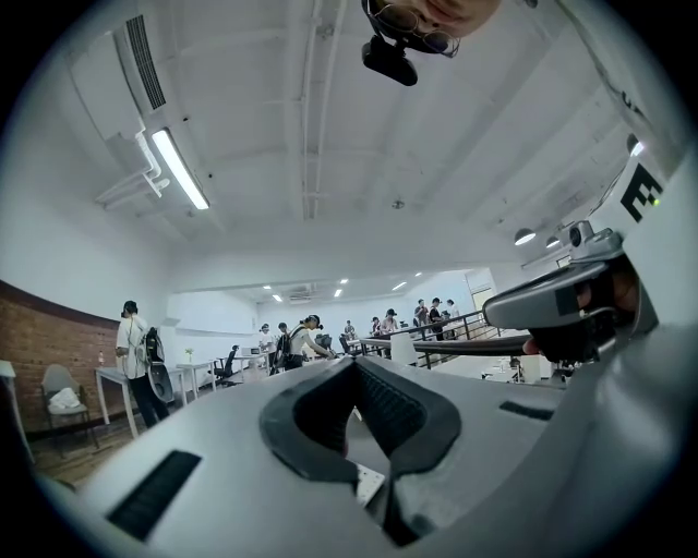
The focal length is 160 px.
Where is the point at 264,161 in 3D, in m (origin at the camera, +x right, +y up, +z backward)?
(-1.215, 1.660, -1.946)

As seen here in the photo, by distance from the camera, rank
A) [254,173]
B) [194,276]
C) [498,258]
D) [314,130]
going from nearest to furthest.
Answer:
[314,130] < [254,173] < [194,276] < [498,258]

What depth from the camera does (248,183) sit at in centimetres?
219.1

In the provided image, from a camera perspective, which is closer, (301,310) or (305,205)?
(305,205)

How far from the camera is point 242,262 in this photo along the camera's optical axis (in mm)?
2721

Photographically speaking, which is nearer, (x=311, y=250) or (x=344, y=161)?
(x=344, y=161)

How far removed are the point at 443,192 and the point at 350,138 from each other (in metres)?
2.407

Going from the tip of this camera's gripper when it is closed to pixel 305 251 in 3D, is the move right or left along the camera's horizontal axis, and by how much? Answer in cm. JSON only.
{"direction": "left", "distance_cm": 81.6}

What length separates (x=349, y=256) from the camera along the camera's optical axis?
3190 millimetres

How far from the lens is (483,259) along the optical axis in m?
3.869

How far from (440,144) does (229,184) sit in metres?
3.463

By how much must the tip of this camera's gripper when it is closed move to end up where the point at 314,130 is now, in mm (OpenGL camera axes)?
(-460, 1993, -1624)

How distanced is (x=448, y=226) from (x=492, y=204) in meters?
1.656

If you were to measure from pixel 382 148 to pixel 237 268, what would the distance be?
3.181m

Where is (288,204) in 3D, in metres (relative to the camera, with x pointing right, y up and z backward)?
(-1.136, 1.368, -2.865)

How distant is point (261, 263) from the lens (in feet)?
9.144

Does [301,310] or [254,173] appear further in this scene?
[301,310]

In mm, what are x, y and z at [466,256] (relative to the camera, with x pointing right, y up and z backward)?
(3062, 527, -3774)

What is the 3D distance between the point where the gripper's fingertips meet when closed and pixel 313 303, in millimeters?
5302

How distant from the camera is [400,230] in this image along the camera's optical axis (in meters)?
3.610

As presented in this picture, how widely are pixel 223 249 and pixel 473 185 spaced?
5528mm

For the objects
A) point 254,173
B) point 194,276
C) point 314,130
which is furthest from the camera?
point 194,276

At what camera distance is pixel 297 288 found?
16.547 ft

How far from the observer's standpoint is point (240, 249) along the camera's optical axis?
9.121ft

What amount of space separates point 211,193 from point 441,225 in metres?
5.009

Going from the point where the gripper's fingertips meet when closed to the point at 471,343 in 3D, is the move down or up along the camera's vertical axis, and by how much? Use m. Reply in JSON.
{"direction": "down", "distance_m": 0.322}

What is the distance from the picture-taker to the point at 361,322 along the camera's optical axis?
5208 mm
